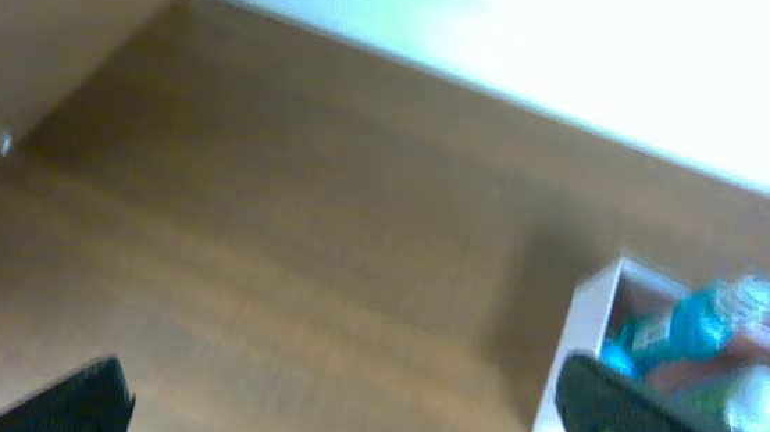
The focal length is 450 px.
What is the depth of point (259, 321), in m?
0.495
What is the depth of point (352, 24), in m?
0.726
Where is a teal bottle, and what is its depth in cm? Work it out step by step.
Position in the image: (685, 334)
Edges: (689, 297), (716, 354)
Size in pixels = √((716 - 689)² + (354 - 297)²) = 63 px
Physical size ≈ 5.4 cm
Distance = focal length × physical size / size in pixels = 450 × 5.4 / 63 = 38.6 cm
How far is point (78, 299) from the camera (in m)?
0.489
